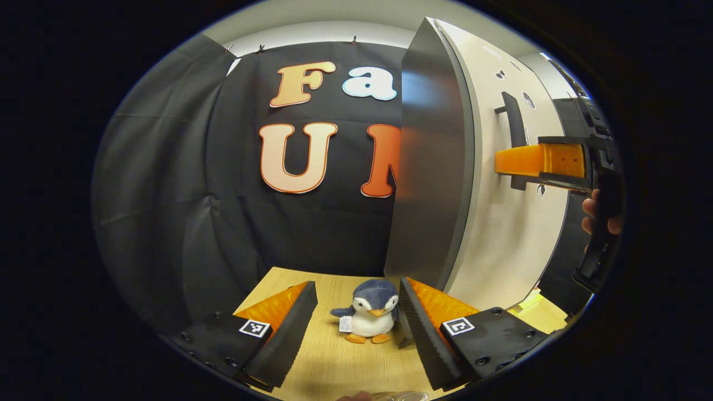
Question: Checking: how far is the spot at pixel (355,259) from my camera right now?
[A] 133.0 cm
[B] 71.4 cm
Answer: B

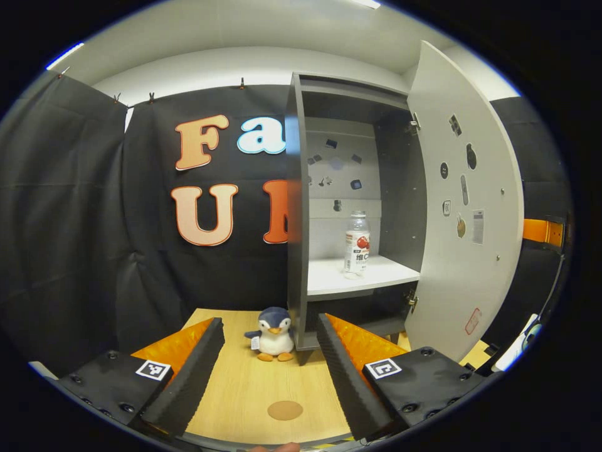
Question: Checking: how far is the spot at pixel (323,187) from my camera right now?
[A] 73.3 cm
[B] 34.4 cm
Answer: A

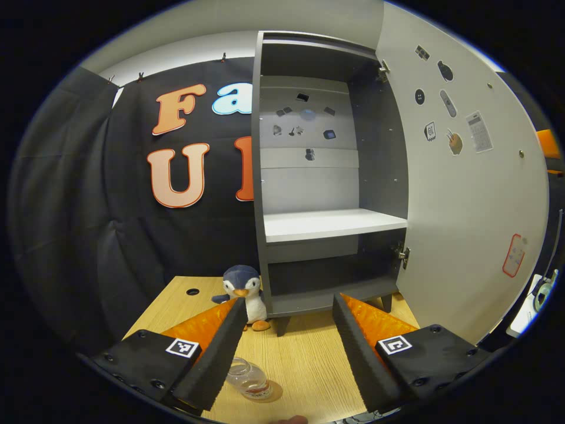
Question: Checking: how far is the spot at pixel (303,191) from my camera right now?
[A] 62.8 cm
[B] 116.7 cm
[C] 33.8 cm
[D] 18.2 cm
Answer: A

